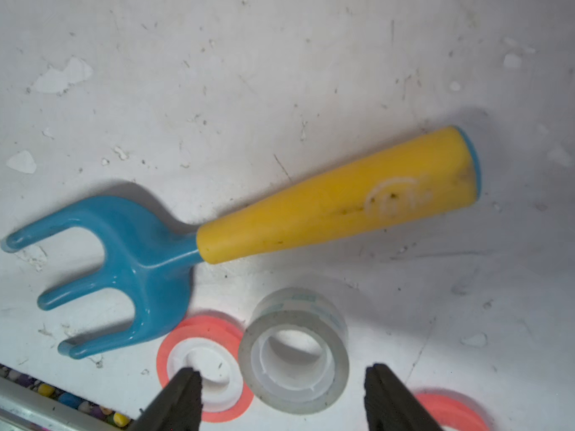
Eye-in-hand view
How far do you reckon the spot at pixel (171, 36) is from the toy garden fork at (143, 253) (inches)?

3.4 in

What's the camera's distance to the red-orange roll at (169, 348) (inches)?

5.5 in

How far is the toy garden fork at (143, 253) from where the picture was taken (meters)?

0.122 m

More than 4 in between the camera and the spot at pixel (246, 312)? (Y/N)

Y

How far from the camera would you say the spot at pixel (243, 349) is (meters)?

0.119 m

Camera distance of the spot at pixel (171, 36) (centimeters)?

11.5 cm

